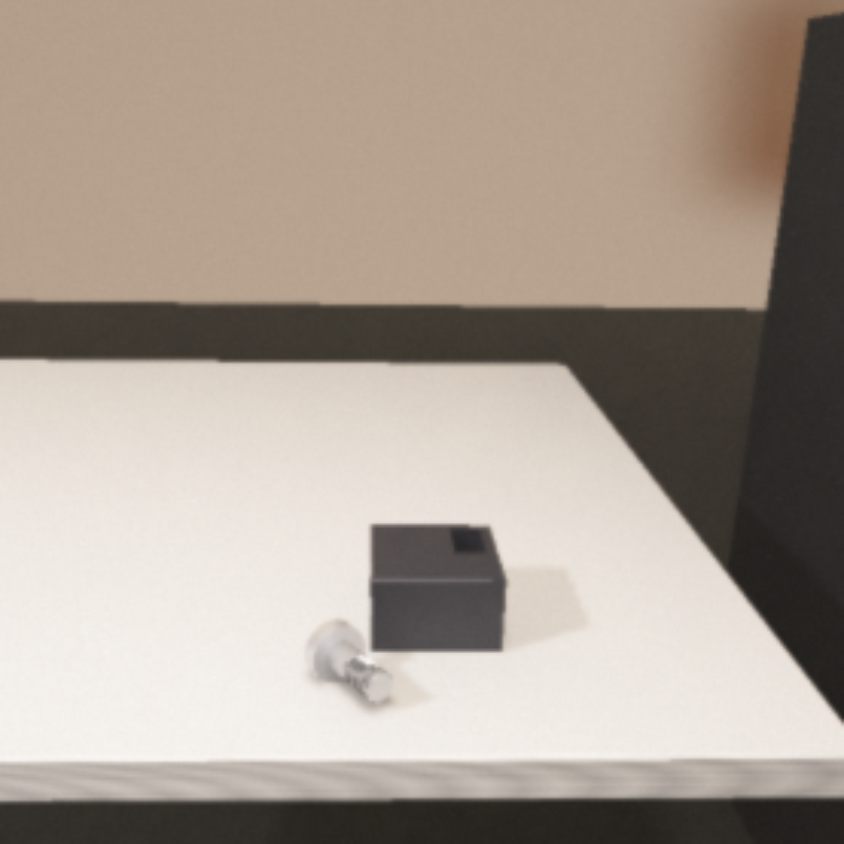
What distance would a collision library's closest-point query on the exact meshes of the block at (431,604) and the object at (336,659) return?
~19mm
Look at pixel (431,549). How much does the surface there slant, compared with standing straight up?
~90°
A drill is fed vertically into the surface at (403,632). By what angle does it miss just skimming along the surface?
~0°
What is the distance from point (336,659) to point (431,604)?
~78mm
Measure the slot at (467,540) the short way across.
~22mm
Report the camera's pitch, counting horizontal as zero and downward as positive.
~17°
